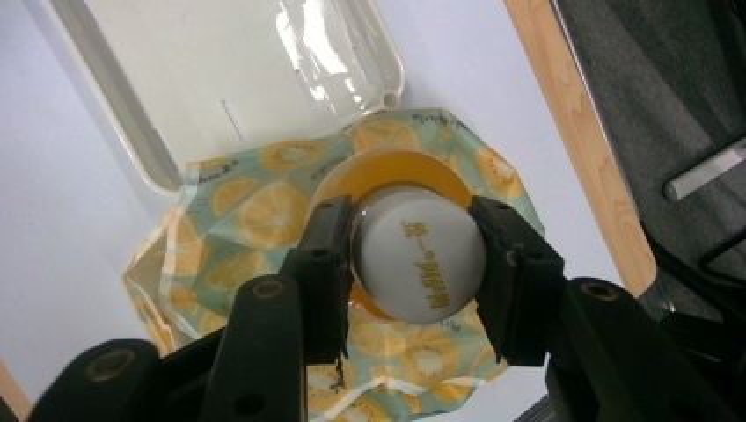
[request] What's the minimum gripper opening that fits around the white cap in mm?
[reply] 31 millimeters.
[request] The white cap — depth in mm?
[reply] 89 millimeters.
